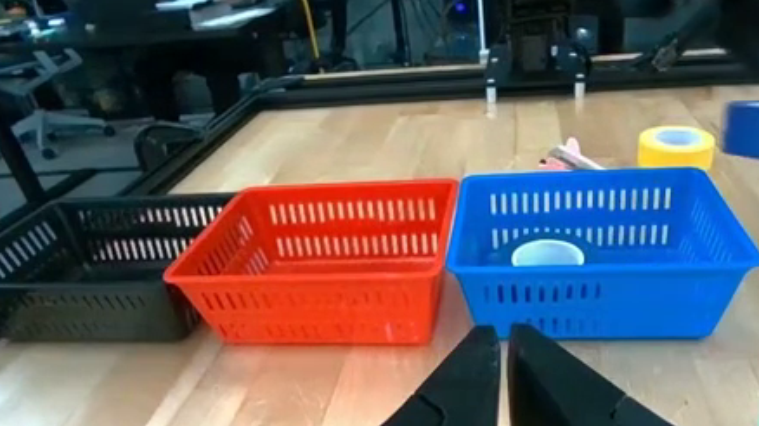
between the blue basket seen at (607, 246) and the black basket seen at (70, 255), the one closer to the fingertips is the blue basket.
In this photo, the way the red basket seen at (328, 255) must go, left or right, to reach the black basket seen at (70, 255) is left.
